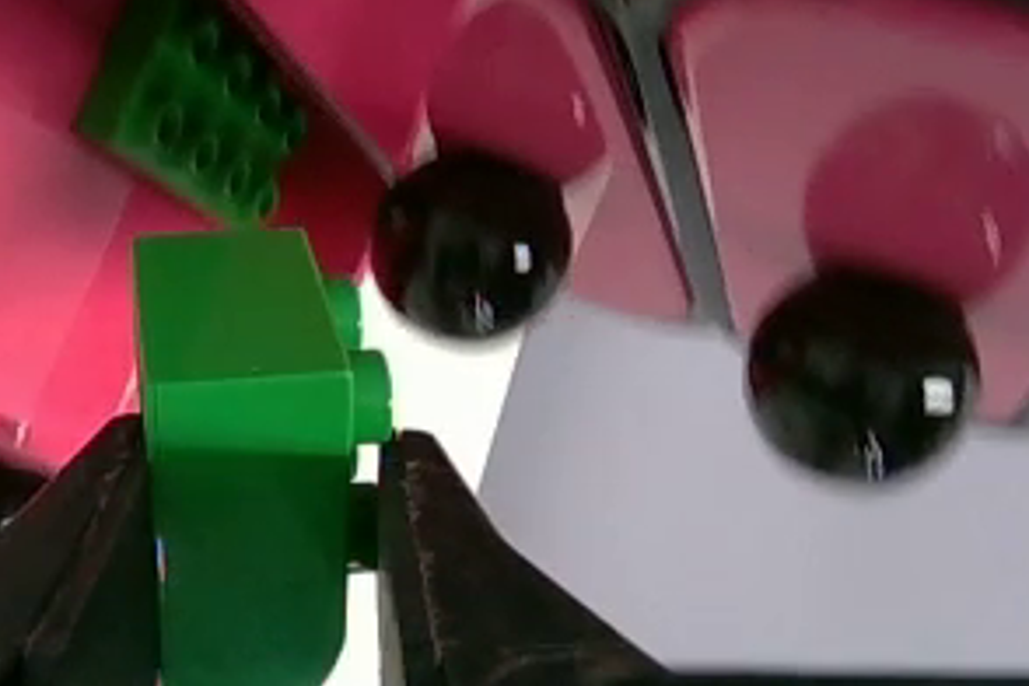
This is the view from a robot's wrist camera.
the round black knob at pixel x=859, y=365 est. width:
2.8 cm
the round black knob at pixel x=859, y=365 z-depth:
17.5 cm
